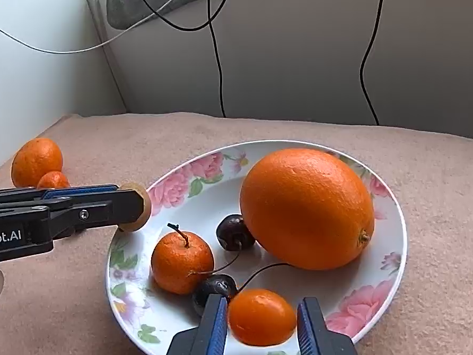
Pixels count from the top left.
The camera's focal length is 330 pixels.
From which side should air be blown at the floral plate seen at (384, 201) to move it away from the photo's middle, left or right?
left
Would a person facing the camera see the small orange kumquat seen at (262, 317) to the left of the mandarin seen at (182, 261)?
yes
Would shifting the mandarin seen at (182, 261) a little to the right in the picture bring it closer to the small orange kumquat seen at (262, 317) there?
yes
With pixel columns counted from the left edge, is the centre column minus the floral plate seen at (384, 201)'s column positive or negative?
negative
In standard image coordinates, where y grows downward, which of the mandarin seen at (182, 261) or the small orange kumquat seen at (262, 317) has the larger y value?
the small orange kumquat
